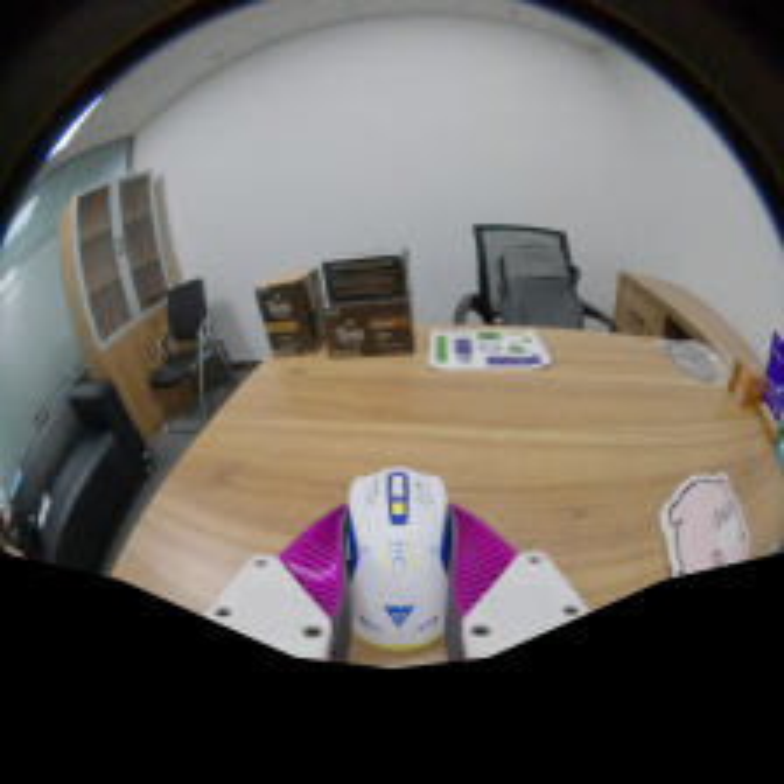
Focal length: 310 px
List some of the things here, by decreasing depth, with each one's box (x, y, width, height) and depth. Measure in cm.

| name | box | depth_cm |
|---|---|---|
| black office chair | [147, 280, 91, 154] | 179.7 |
| black office chair | [452, 224, 164, 108] | 101.6 |
| white green printed paper | [430, 329, 123, 42] | 51.2 |
| brown cardboard box | [256, 270, 66, 87] | 50.5 |
| brown cardboard box | [322, 298, 91, 59] | 48.9 |

